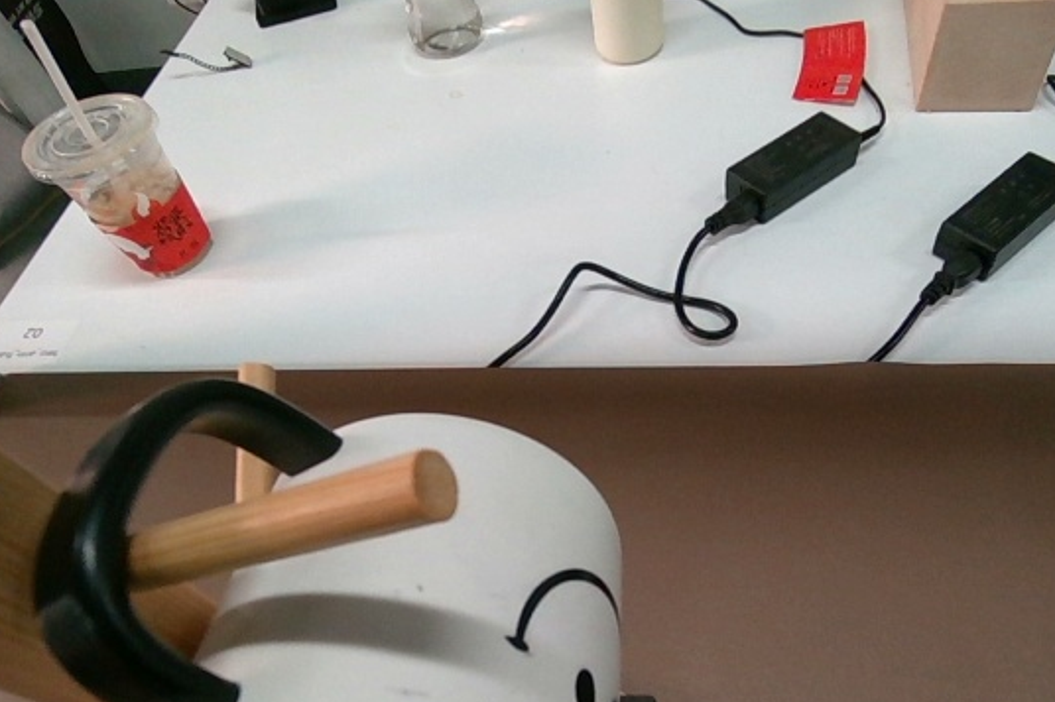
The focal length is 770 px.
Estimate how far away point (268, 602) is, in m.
0.13
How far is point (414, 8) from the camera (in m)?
0.77
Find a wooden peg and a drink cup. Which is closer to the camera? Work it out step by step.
Wooden peg: at (296, 522), depth ≈ 10.6 cm
Drink cup: at (117, 179), depth ≈ 57.6 cm
Compare the depths: 10.6 < 57.6
Closer: wooden peg
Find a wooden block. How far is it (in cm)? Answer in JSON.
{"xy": [983, 34], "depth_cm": 59.8}
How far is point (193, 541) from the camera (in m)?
0.11
